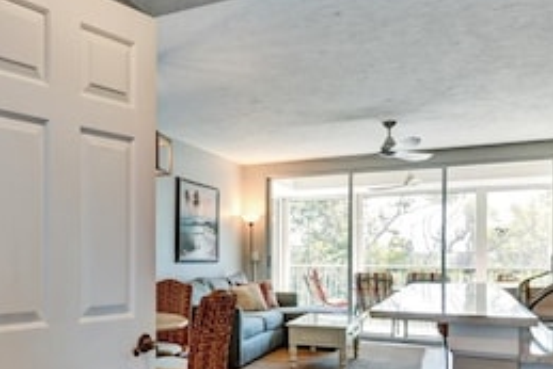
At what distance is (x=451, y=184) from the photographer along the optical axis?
8090mm

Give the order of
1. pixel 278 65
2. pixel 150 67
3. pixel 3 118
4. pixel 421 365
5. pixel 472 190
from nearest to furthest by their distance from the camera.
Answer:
pixel 3 118 < pixel 150 67 < pixel 278 65 < pixel 421 365 < pixel 472 190

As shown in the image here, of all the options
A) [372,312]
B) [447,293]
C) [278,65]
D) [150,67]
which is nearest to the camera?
[150,67]

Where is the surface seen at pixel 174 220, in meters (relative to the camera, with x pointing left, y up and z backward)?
(1.24, -0.44, -6.40)

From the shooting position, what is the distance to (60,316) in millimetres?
1501

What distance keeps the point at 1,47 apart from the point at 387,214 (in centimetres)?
731

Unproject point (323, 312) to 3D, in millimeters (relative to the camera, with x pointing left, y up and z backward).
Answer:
(-535, -1693, -7449)

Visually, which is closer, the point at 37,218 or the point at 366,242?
the point at 37,218

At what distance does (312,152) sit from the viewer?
7901 mm

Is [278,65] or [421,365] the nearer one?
[278,65]

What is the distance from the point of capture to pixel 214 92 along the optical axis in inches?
184

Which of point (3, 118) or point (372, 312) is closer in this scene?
point (3, 118)

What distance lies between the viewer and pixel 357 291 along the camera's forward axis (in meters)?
7.73

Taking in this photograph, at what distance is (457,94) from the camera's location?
5263mm

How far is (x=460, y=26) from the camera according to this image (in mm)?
3658

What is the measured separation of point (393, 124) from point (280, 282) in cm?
345

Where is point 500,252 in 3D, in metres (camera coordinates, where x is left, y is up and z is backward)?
(-2.69, -0.92, -7.91)

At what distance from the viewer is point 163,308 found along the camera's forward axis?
16.2 ft

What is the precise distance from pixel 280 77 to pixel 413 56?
906mm

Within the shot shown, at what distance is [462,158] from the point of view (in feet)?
25.8

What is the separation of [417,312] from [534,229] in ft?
20.5

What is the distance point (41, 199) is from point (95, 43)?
545 mm

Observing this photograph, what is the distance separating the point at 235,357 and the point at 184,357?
1998 mm
